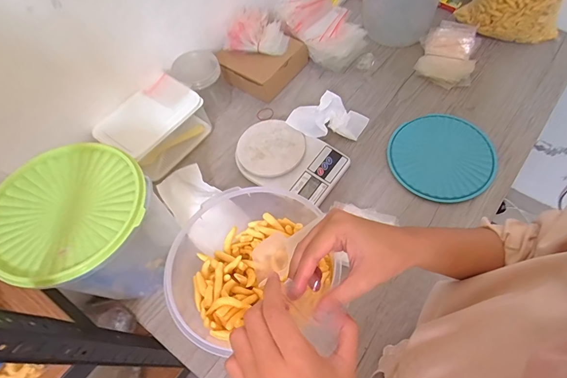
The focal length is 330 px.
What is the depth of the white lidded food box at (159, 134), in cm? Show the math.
Endpoints: (126, 154), (194, 91)
True span ≈ 18.6 cm
Span in the image = √((194 − 126)² + (154 − 91)²) = 93 px
Depth = focal length × true span ÷ span in the image = 330 × 18.6 ÷ 93 = 66.0 cm
